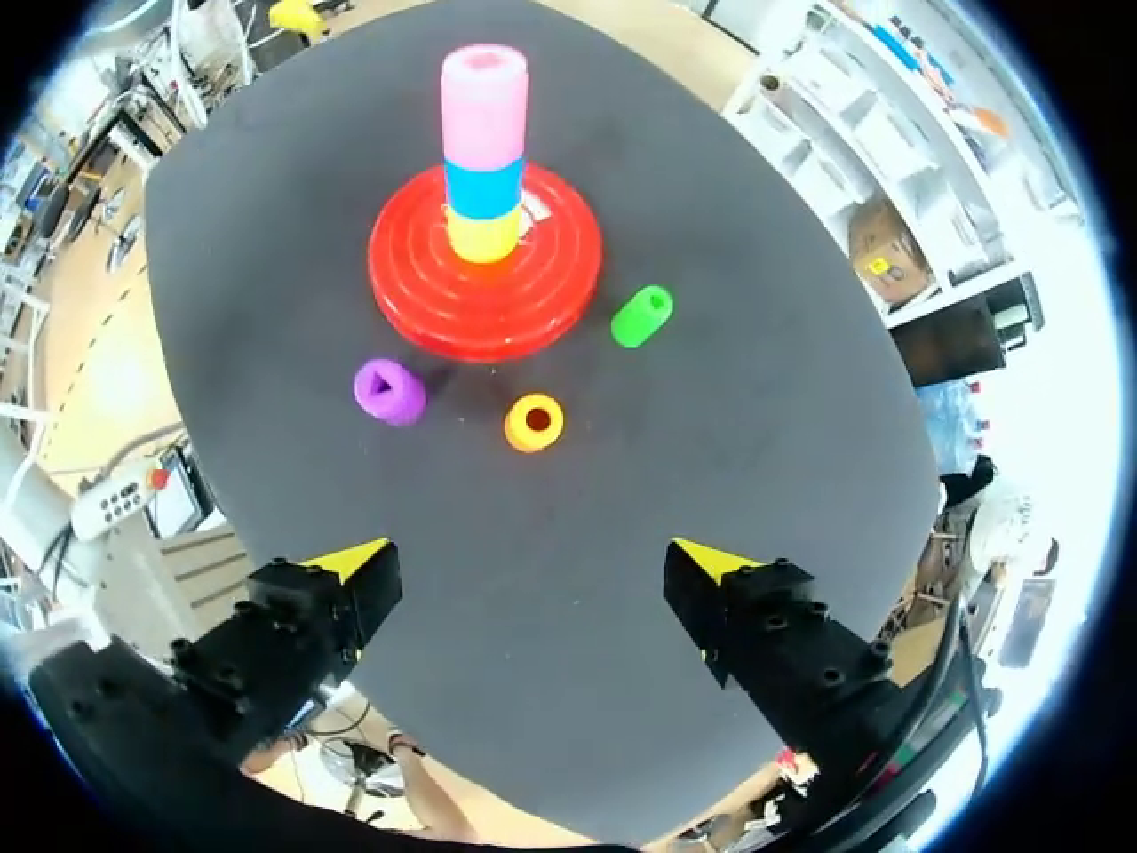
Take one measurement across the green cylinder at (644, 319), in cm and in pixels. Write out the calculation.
Physical size ≈ 2.7 cm
Opposite edges: (627, 302), (657, 332)
Apparent size = sqrt((657 - 627)^2 + (332 - 302)^2) = 42 px
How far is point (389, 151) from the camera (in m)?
0.260
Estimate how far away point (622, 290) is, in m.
0.271
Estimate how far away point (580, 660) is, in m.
0.235
